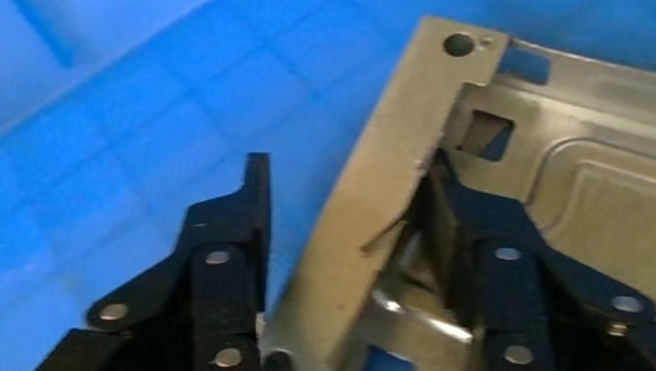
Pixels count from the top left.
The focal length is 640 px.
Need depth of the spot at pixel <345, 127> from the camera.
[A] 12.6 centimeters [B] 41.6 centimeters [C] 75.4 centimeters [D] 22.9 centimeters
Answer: D
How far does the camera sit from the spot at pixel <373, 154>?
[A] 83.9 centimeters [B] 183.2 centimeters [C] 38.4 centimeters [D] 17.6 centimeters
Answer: D
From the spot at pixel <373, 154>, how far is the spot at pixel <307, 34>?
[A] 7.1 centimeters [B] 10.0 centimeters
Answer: B
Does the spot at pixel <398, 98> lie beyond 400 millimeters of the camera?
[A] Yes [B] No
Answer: B
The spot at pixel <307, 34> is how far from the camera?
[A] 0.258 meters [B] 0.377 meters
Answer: A
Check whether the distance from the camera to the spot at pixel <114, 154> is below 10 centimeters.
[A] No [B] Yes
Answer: A
